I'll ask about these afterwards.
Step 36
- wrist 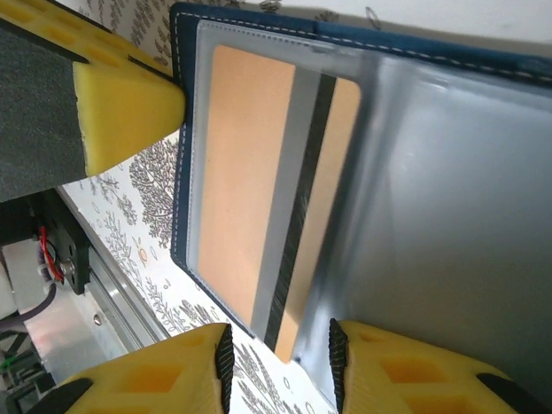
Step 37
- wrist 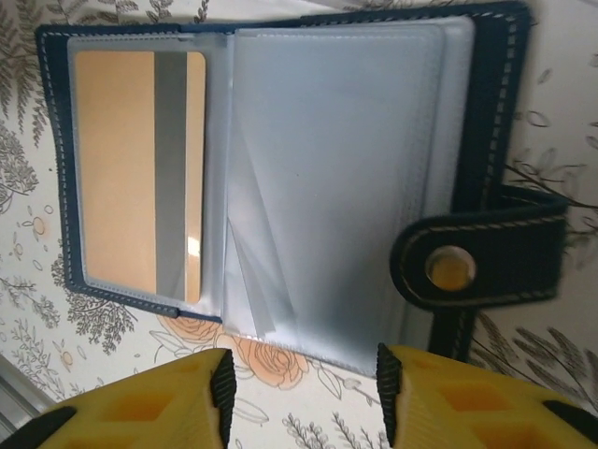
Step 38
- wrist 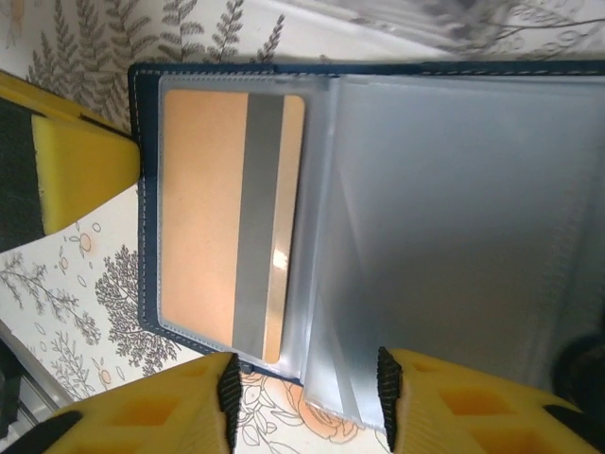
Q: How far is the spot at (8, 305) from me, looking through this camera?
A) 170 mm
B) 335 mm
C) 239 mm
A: C
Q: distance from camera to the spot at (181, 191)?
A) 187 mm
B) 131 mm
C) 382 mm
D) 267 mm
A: B
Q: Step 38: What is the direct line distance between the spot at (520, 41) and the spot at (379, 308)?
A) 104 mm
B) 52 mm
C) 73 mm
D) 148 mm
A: C
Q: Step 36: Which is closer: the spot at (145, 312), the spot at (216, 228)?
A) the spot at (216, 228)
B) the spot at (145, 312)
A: A
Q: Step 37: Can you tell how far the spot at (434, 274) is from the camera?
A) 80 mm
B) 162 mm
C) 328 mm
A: A
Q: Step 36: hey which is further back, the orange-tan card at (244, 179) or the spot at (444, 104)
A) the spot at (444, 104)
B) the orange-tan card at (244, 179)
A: B
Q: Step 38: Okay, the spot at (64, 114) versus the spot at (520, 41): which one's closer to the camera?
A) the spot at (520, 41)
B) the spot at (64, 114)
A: A
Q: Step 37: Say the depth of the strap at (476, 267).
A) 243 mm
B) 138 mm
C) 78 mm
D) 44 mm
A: C
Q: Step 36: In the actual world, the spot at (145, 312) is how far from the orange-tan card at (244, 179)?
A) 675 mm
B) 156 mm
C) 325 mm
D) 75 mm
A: B
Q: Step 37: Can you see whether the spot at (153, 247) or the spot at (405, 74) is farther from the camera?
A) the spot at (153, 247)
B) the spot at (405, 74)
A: A
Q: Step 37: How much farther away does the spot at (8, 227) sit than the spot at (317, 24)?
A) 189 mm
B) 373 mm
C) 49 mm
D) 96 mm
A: D
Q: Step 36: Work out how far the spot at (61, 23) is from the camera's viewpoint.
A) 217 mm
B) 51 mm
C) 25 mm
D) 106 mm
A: D
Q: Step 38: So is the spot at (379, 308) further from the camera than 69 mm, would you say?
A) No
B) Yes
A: B
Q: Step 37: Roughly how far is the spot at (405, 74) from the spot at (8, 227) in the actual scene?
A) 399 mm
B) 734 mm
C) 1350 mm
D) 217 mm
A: D
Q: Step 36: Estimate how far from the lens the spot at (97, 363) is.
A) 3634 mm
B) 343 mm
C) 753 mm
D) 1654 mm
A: B
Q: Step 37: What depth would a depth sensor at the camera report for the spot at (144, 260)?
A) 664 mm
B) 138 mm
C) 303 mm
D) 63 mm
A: B
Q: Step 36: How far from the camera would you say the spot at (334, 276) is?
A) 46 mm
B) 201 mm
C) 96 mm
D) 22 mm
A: C
